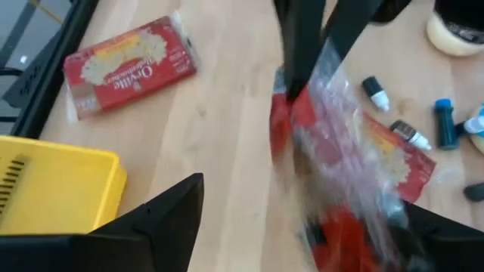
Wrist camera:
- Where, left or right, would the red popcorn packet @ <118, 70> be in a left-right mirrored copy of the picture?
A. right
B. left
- A
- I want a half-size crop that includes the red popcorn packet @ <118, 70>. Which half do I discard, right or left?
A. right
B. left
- A
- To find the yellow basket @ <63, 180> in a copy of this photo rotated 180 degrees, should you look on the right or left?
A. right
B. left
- A
